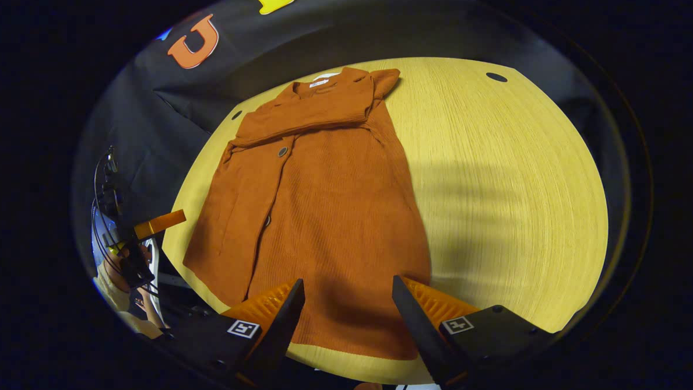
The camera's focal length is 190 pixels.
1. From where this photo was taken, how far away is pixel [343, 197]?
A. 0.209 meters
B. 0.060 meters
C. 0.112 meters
A. 0.209 meters
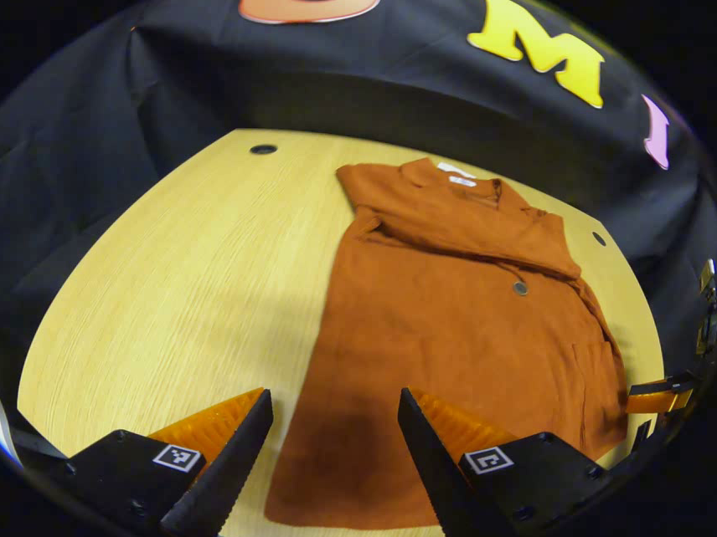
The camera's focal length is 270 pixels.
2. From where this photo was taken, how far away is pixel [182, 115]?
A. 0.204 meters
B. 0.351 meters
B. 0.351 meters
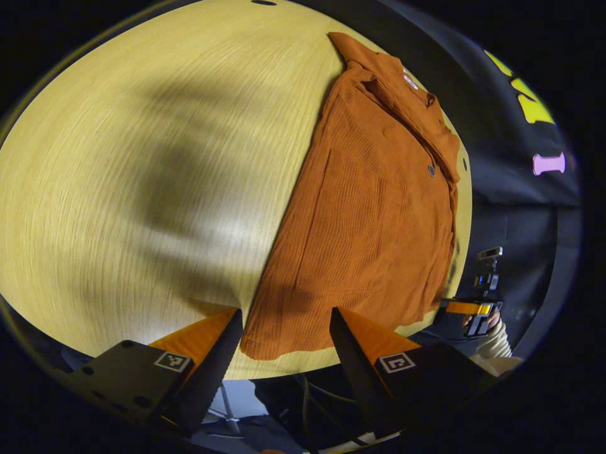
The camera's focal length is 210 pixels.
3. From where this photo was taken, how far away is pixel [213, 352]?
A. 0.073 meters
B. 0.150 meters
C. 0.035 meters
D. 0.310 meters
A. 0.073 meters
